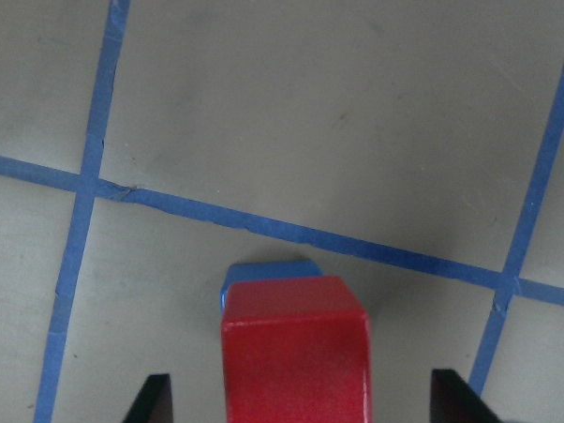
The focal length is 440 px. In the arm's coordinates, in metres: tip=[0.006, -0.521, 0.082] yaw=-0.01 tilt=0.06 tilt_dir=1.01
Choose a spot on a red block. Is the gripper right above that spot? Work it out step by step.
Red block: at (296, 363)
Where the gripper would land: (298, 382)
Offset right in the image ≈ -0.001 m
Offset up in the image ≈ 0.013 m
Image right, in the arm's axes = (cos(yaw), sin(yaw)) = (cos(-0.01), sin(-0.01)) = (1.000, -0.010)
Image up, in the arm's axes = (-sin(yaw), cos(yaw)) = (0.010, 1.000)
Move = offset right × image right + offset up × image up = -0.001 × (1.000, -0.010) + 0.013 × (0.010, 1.000) = (-0.001, 0.013) m
Target = tip + move = (0.006, -0.521) + (-0.001, 0.013) = (0.005, -0.508) m
Length of the move = √((-0.001)² + 0.013²) = 0.013 m
Lined up (within 0.02 m)? 0.013 < 0.02, so yes
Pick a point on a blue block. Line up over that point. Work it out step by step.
Blue block: at (288, 269)
Where the gripper would land: (298, 382)
Offset right in the image ≈ 0.003 m
Offset up in the image ≈ 0.031 m
Image right, in the arm's axes = (cos(yaw), sin(yaw)) = (cos(-0.01), sin(-0.01)) = (1.000, -0.010)
Image up, in the arm's axes = (-sin(yaw), cos(yaw)) = (0.010, 1.000)
Move = offset right × image right + offset up × image up = 0.003 × (1.000, -0.010) + 0.031 × (0.010, 1.000) = (0.003, 0.031) m
Target = tip + move = (0.006, -0.521) + (0.003, 0.031) = (0.009, -0.490) m
Length of the move = √(0.003² + 0.031²) = 0.031 m
Lined up already (within 0.02 m)? 0.031 ≥ 0.02, so no
